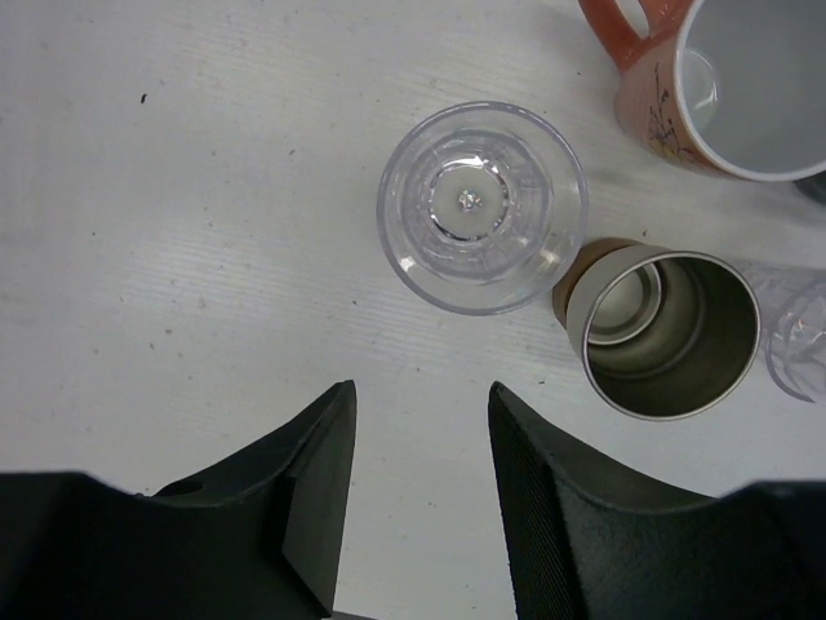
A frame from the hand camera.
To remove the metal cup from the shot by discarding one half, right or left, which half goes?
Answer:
right
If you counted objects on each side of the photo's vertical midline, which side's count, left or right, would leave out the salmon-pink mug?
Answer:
left
